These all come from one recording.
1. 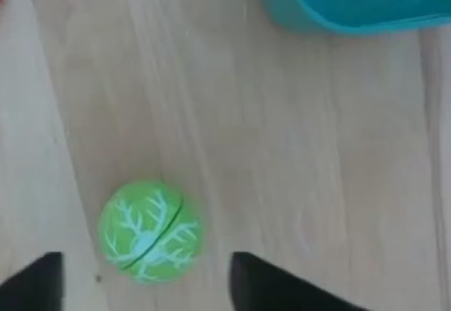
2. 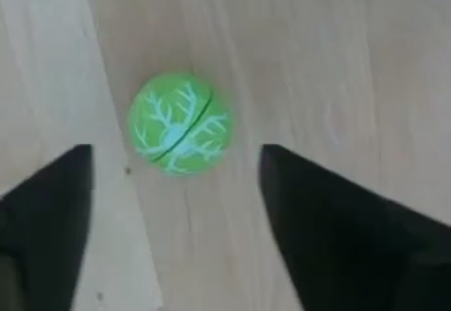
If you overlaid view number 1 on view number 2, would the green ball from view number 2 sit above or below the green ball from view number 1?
above
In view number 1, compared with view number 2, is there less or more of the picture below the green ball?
less
